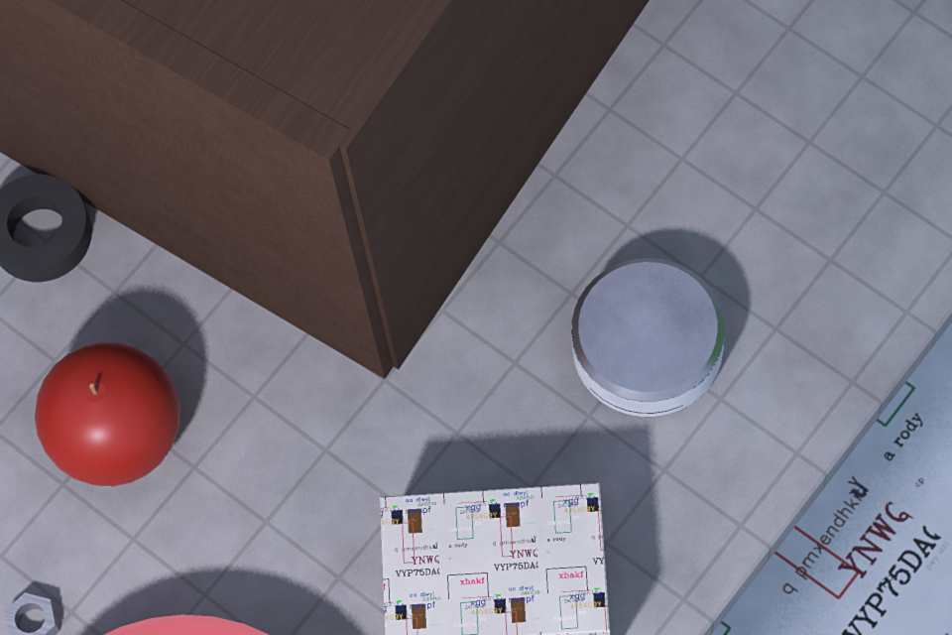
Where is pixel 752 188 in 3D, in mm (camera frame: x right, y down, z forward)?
(159, -75, 1553)

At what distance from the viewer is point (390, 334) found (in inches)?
57.97

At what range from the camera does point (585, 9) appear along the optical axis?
1486mm

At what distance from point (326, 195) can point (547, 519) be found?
0.24 metres

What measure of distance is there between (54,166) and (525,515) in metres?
0.35

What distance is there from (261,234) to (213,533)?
7.31 inches

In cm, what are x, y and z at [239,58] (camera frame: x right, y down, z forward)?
(-11.1, -12.2, 126.4)

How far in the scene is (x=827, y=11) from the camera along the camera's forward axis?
62.64 inches

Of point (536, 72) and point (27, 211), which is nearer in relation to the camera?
point (536, 72)

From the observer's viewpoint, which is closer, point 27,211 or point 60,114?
point 60,114

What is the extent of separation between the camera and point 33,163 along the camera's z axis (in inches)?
61.58

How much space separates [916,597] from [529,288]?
89.8 cm

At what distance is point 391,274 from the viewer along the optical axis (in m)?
1.41

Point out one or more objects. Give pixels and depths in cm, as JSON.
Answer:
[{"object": "can", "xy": [648, 337], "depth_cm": 148.7}]

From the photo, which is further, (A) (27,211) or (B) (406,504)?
(A) (27,211)

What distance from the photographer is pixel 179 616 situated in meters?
1.43

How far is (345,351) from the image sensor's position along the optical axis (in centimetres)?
152.1

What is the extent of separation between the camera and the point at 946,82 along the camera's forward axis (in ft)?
5.15
